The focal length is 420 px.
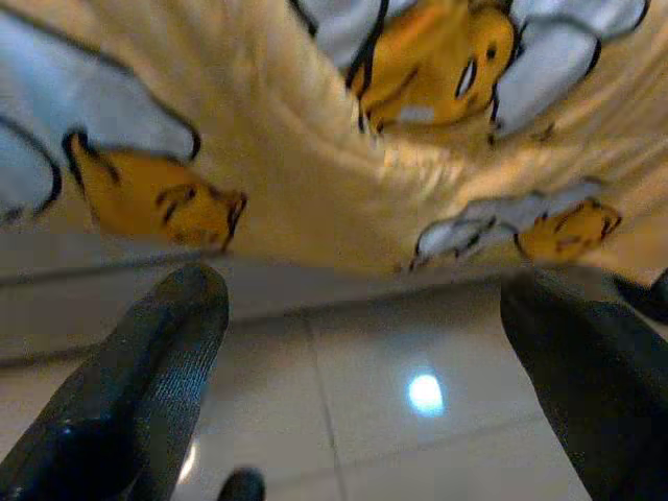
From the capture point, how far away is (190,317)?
3.11 inches

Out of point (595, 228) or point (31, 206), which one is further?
point (595, 228)

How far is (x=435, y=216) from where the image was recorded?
38.2 cm

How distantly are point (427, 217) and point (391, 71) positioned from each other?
0.13 m

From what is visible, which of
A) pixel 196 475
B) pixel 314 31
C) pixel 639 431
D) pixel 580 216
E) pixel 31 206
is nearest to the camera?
pixel 639 431

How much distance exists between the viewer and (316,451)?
2.108ft

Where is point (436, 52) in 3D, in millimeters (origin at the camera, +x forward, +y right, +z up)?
(289, 69, 135)

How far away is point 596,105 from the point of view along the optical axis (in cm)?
35.9

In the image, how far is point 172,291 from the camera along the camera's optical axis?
0.272 feet

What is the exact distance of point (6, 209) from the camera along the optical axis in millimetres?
323

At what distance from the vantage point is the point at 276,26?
0.23 metres

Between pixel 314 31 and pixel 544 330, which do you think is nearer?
pixel 544 330

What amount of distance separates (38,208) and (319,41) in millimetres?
245

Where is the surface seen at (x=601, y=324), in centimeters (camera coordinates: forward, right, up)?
(7.1, 4.5, -1.2)

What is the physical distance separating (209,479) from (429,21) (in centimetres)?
63.4

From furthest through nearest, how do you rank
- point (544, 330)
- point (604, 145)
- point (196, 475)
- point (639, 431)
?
point (196, 475) → point (604, 145) → point (544, 330) → point (639, 431)

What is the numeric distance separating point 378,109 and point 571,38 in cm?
15.5

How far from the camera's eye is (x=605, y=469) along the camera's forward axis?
0.234 ft

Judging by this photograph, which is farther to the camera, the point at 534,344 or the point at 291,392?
the point at 291,392

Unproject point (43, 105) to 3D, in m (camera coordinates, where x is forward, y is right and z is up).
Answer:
(0.266, -0.185, 0.091)

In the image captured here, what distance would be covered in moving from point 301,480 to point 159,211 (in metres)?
0.47

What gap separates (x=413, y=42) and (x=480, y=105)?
86 mm

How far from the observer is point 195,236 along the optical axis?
381 mm
